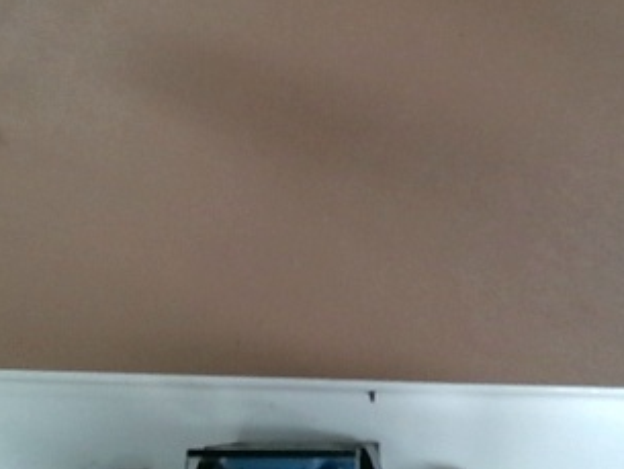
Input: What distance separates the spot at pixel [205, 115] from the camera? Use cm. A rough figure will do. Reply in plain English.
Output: Somewhere near 41 cm.
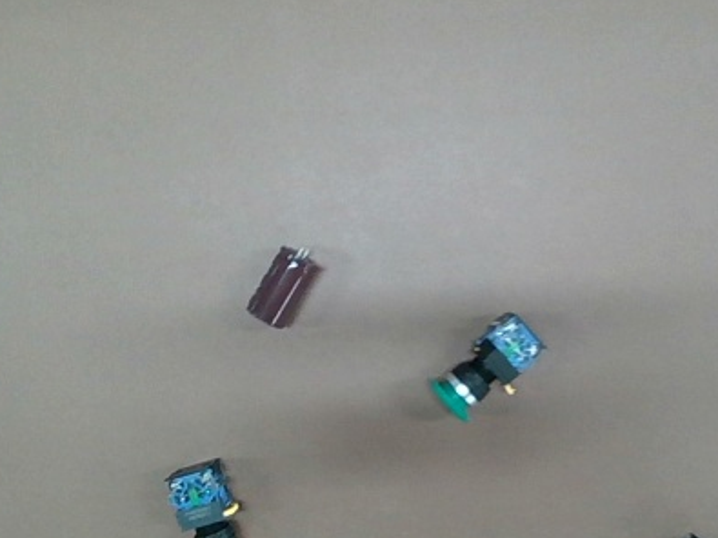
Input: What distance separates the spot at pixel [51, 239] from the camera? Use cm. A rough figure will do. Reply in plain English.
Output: Somewhere near 52 cm.
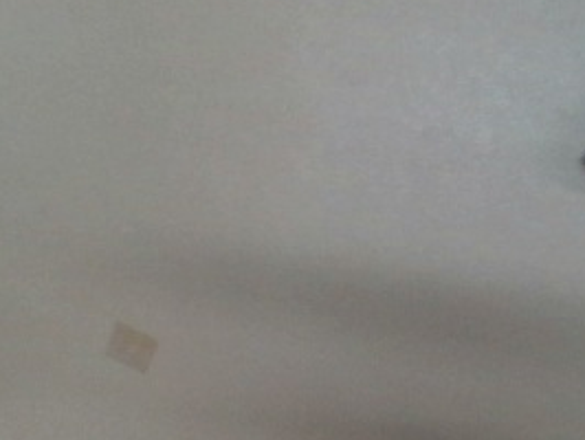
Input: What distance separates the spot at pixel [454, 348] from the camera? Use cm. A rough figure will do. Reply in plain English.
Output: Somewhere near 48 cm.
